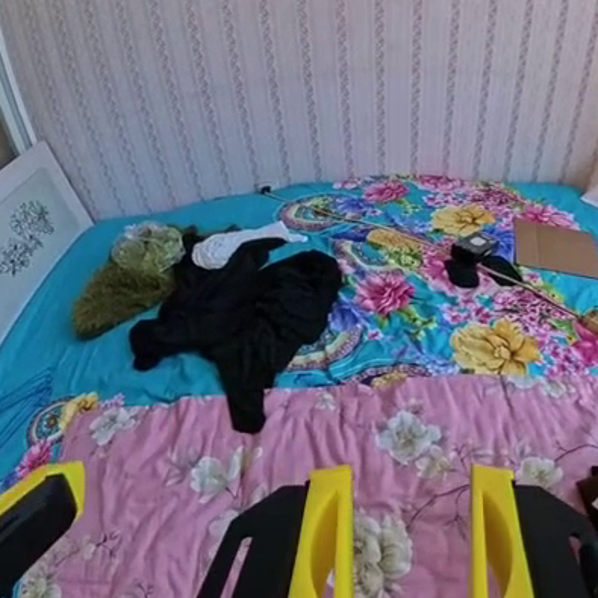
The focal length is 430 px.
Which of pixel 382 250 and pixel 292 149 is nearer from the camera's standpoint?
pixel 382 250

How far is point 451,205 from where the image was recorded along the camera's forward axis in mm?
1430

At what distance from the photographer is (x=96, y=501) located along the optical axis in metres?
0.765

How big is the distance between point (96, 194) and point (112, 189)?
3.14 inches

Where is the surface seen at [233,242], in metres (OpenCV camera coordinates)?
(-0.201, -0.176, 1.377)

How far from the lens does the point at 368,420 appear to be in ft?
2.551

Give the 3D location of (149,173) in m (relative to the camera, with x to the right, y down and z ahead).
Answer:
(-0.605, -0.529, 1.753)

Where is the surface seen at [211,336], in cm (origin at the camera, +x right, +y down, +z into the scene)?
(-21.1, 8.2, 104.9)

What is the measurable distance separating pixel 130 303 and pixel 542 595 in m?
1.305

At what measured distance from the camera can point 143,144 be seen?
168.2 cm

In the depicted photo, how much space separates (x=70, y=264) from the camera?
5.318ft

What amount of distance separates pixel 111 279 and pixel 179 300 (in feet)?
0.960

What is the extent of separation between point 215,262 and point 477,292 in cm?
73.8

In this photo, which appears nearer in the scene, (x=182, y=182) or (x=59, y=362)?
(x=59, y=362)

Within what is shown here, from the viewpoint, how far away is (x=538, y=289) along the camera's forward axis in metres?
1.029

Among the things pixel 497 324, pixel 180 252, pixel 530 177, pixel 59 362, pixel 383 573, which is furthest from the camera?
pixel 530 177

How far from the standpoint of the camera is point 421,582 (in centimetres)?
52.0

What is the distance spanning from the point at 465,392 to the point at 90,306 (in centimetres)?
106.2

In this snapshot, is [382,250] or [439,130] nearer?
[382,250]

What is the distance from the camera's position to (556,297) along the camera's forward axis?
100.1 cm

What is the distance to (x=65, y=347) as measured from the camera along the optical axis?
4.017 ft

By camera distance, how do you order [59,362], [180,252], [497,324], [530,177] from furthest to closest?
[530,177] > [180,252] > [59,362] > [497,324]

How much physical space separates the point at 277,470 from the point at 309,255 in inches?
24.78
